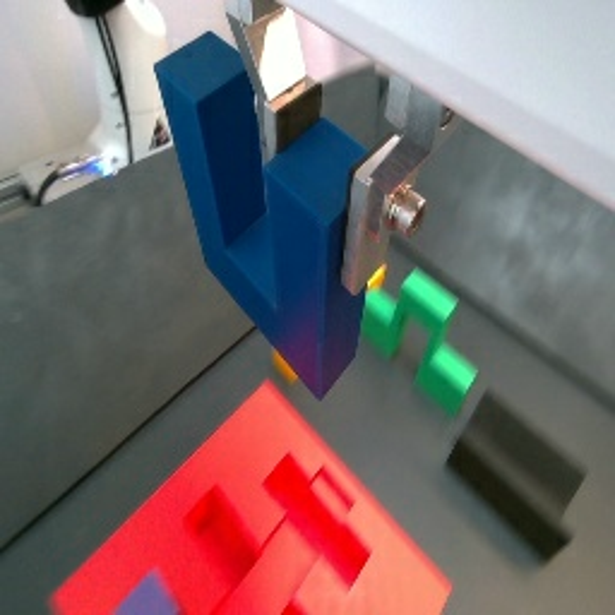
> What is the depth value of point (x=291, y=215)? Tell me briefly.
Looking through the camera, point (x=291, y=215) is about 13.2 cm away.
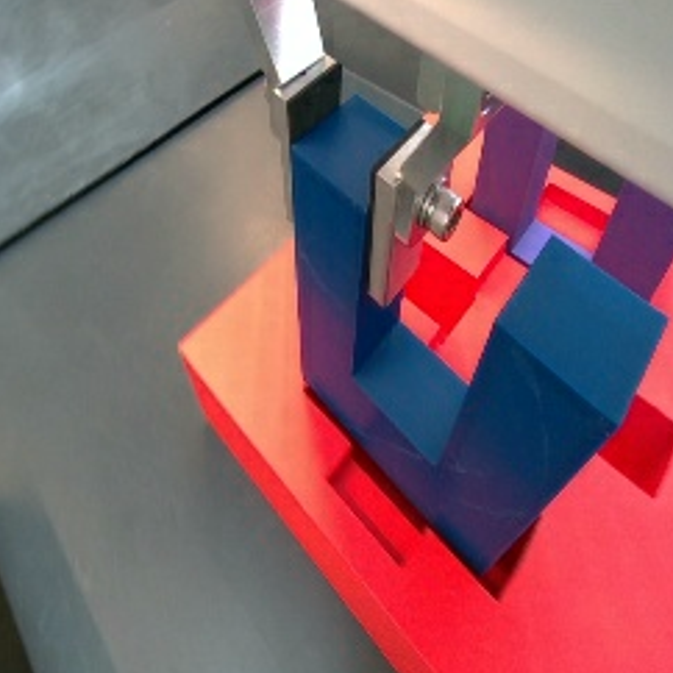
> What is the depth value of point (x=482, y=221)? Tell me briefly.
Looking through the camera, point (x=482, y=221) is about 25.9 cm away.
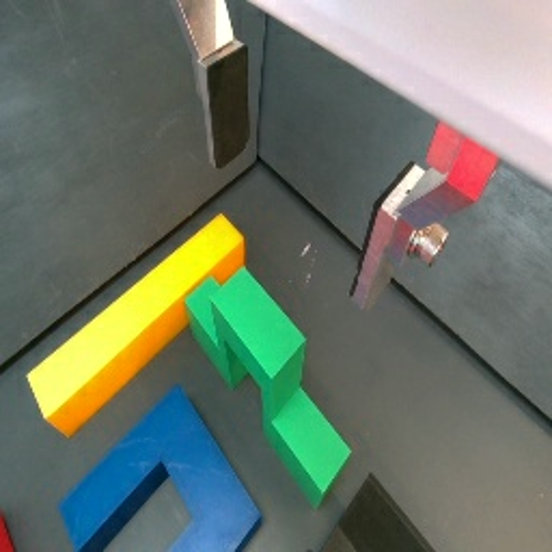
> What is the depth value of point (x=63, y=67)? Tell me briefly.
Looking through the camera, point (x=63, y=67) is about 31.4 cm away.
